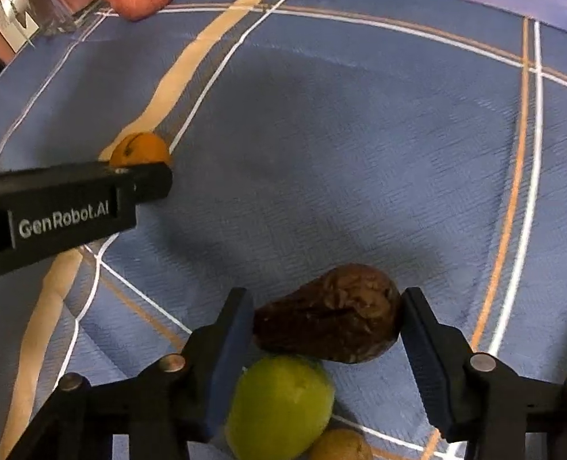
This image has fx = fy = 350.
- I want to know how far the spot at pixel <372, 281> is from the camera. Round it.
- Roughly 10 centimetres.
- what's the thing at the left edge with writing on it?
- a black bar labelled genrobot.ai
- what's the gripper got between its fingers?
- a shiny dark brown object
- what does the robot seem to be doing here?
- picking up an item from the cloth
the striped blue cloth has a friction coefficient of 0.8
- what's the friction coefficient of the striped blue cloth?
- the striped blue cloth's friction coefficient is 0.8.
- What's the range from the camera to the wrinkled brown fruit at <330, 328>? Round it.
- Roughly 10 centimetres.
